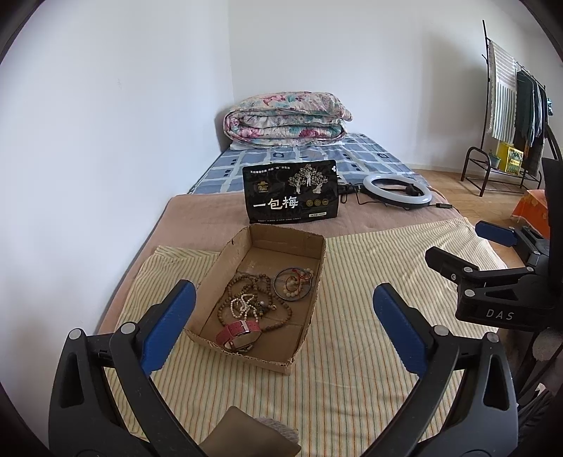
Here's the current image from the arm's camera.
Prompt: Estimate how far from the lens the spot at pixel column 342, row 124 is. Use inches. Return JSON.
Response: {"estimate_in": 45.0}

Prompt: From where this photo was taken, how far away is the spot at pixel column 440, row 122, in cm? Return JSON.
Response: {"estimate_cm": 146.8}

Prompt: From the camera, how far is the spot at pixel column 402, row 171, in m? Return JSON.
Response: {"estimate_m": 0.884}

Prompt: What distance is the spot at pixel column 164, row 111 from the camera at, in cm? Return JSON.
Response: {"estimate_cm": 58.3}

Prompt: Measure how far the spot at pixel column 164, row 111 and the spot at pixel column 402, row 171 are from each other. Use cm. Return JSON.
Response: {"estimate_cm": 101.0}

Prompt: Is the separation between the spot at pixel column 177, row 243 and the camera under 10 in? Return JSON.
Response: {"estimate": false}

